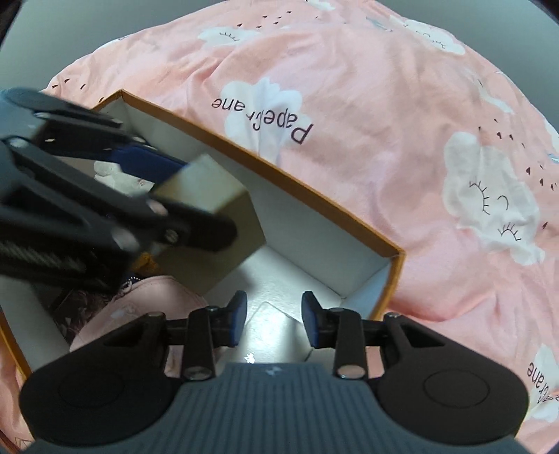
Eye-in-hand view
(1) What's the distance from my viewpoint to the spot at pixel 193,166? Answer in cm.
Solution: 14cm
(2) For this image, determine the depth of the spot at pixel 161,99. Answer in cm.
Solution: 31cm
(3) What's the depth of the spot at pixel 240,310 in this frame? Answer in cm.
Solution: 11cm
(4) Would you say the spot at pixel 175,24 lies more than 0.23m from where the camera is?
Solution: yes
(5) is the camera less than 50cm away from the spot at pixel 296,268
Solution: yes
